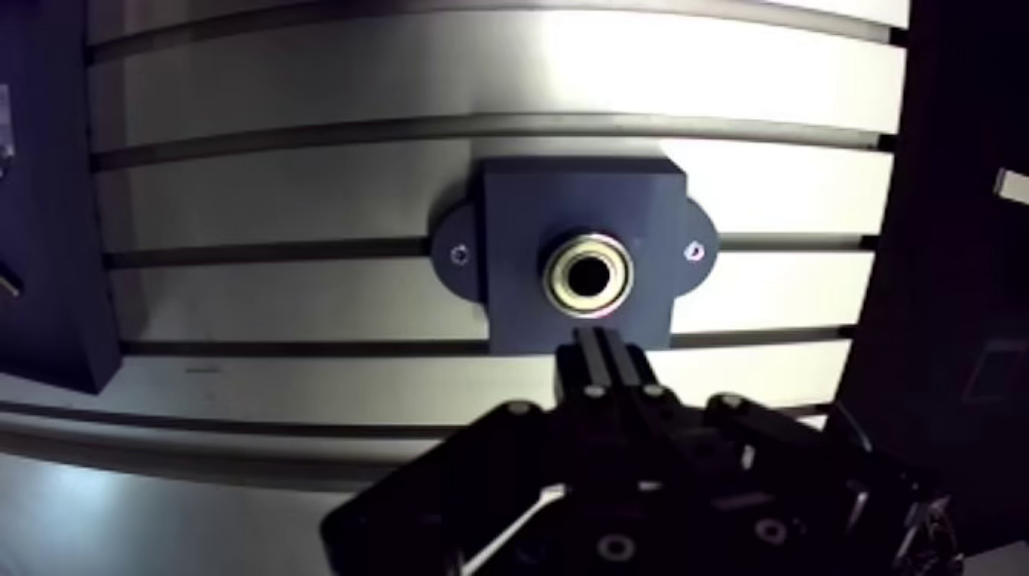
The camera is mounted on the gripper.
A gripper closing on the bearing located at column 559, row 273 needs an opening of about 35 millimeters.
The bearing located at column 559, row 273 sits 215 millimeters from the camera.
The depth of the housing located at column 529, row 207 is 210 millimeters.
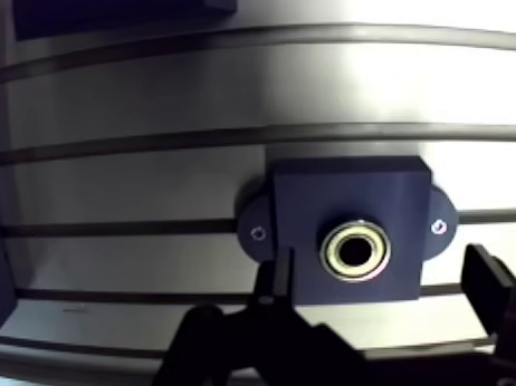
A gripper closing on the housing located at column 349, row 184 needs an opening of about 77 millimeters.
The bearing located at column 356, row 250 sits 211 millimeters from the camera.
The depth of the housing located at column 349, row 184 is 197 millimeters.
